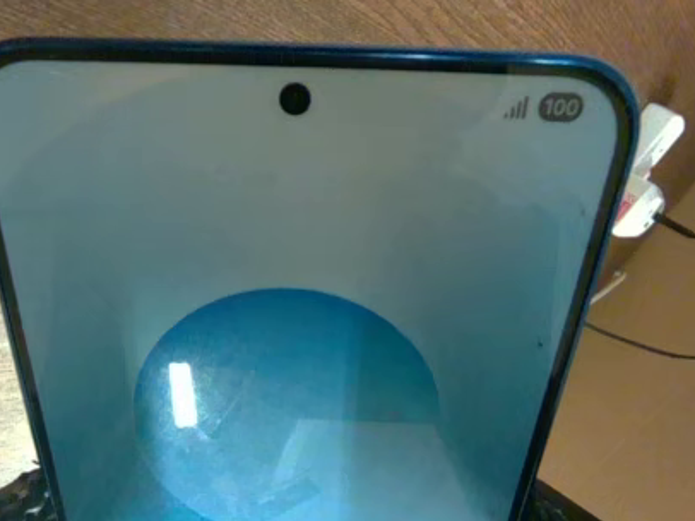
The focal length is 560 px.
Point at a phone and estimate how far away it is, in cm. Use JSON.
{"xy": [298, 223], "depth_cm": 6.0}
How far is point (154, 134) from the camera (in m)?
0.055
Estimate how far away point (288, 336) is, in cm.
6.7
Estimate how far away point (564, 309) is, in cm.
6.5
